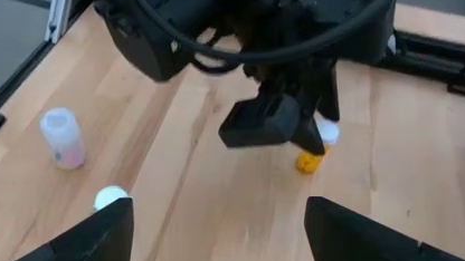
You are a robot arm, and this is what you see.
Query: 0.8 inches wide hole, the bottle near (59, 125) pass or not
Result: no
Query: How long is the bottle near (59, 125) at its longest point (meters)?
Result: Roughly 0.065 meters at its longest.
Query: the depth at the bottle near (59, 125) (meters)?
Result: 0.328 meters, roughly.
